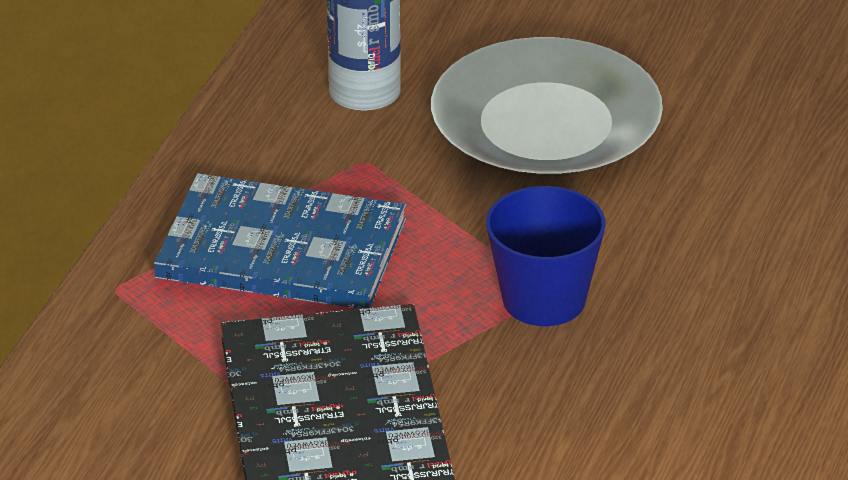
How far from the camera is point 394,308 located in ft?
9.658

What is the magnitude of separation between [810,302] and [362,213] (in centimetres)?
36.2

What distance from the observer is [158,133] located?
15.286 ft

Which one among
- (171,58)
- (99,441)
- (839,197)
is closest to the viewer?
(99,441)

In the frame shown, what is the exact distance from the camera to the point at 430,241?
9.957ft

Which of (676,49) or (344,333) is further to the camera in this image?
(676,49)

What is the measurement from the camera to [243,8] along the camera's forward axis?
15.972 feet

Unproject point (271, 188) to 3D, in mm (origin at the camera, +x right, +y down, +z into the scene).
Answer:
(-122, -41, 3065)

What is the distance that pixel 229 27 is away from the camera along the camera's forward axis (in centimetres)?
483.5

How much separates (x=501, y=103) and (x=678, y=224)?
0.691 ft

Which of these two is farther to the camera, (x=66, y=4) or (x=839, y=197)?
(x=66, y=4)

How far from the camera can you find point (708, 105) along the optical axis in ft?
10.424

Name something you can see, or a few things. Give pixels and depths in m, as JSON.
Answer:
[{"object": "plate", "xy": [546, 105], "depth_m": 3.171}]

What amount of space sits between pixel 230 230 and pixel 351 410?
0.240 meters

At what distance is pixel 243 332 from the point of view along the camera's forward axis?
292.2 centimetres

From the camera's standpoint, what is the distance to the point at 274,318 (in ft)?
9.628

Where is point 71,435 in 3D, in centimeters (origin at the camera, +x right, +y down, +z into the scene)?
(-26.2, 14.6, 285.3)

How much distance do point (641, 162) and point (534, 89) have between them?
0.128 metres
